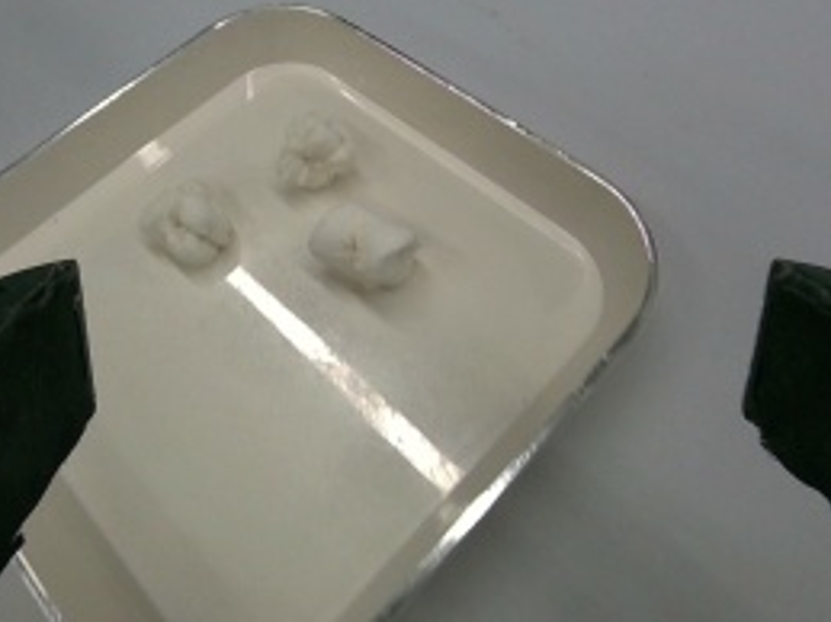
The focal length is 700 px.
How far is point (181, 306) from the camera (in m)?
0.182
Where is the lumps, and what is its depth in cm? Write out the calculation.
Location: (364, 245)
Edge pixels: (315, 227), (409, 275)
Span in pixels = √((409 - 315)² + (275 - 227)²) = 106 px
Actual span ≈ 2.6 cm
Depth = focal length · actual span / span in pixels = 700 · 2.6 / 106 = 17.2 cm
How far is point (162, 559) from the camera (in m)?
0.149
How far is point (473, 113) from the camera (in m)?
0.187
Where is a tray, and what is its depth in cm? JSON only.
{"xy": [624, 245], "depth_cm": 16.4}
